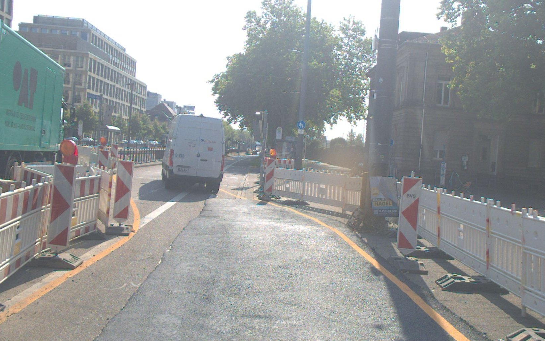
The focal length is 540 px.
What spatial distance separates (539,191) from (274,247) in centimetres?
3609

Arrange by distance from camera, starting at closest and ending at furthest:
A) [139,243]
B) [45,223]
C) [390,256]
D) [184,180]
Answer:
[45,223], [390,256], [139,243], [184,180]

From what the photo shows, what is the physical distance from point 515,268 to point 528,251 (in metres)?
0.66

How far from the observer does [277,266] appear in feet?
24.2

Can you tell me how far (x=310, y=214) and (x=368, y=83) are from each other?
5047 cm

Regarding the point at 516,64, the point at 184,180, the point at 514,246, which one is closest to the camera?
the point at 514,246

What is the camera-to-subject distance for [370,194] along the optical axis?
1181 cm

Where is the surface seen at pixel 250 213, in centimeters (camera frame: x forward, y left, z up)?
(1369, 56, -103)

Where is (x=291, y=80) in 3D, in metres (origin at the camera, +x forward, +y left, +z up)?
(57.50, -2.06, 9.22)

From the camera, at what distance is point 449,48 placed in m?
34.6

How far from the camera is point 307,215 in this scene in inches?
530

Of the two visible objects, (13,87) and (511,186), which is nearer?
(13,87)

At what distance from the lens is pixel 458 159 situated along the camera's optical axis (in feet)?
131

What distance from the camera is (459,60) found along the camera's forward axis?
35.0m

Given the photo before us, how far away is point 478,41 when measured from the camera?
119 ft

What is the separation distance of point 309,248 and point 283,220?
3.84 metres

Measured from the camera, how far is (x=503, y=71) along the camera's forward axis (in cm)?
3274

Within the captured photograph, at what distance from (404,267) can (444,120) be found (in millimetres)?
34241

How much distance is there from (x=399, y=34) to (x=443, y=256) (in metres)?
5.09

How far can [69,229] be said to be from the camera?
23.6ft

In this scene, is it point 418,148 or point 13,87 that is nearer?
point 13,87

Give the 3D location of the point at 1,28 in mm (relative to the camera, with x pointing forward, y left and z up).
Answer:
(10832, 5413, 2710)

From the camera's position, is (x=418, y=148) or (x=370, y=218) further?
(x=418, y=148)
